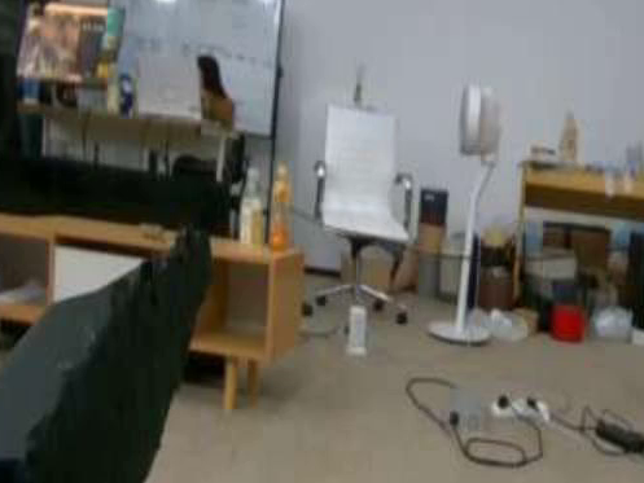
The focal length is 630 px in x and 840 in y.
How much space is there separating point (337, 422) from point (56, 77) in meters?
2.444

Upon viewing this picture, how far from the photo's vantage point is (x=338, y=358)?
275.4cm

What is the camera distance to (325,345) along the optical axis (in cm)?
297.5

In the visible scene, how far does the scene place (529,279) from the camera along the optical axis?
386.0 cm

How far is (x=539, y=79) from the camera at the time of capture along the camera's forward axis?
470.8cm

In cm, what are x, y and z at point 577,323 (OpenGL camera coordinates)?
(146.1, -35.1, -343.7)

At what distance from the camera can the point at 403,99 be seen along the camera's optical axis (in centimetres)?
501.4

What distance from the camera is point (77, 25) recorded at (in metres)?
3.776

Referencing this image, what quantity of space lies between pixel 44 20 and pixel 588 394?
3.212 m

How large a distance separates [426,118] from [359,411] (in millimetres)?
3128

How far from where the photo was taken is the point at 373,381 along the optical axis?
2.508 m

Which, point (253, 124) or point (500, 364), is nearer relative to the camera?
point (500, 364)

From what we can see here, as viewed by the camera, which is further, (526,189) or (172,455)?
(526,189)

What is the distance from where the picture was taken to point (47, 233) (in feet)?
7.264

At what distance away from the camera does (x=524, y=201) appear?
398.2cm

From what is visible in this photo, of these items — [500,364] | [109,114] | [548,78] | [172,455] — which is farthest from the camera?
[548,78]

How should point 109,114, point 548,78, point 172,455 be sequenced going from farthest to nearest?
point 548,78 → point 109,114 → point 172,455

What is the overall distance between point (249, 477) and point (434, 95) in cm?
370.8

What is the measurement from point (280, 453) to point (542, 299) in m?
2.447

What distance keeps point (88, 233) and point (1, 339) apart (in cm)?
67.7

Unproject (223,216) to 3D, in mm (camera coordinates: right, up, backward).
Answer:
(-337, 64, -2327)

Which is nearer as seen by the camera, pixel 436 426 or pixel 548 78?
pixel 436 426

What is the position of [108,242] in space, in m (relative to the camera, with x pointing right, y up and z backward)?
(-0.691, -0.005, -2.217)
